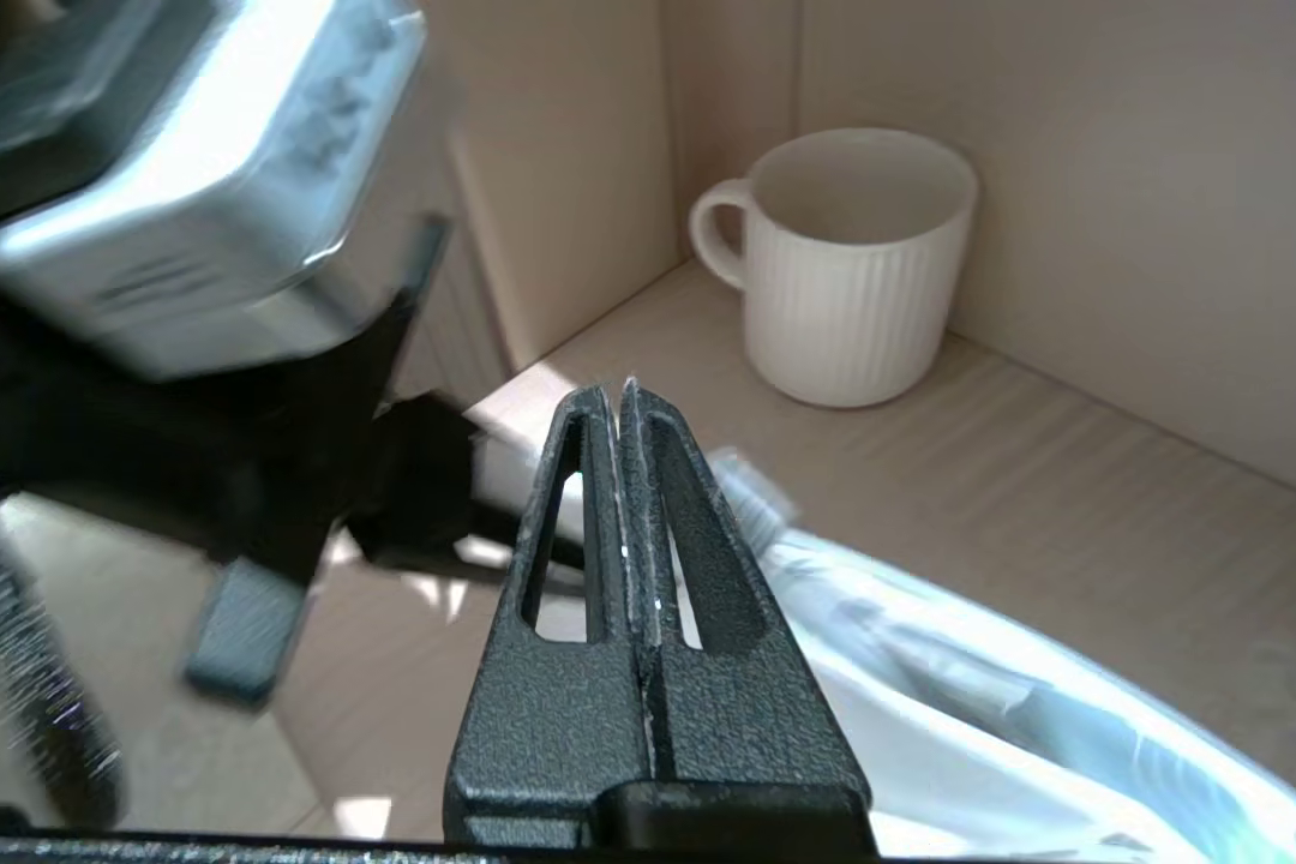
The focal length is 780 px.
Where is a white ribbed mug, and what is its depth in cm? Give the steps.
Pixel: (857, 199)
Opposite edges: (797, 139), (920, 379)
Size in pixels = sqrt((920 - 797)^2 + (379 - 139)^2) = 270 px
Real size: about 12.1 cm
Depth = focal length * real size / size in pixels = 780 * 12.1 / 270 = 35.0 cm
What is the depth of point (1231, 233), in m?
0.26
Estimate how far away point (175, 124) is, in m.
0.07
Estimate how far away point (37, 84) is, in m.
0.08
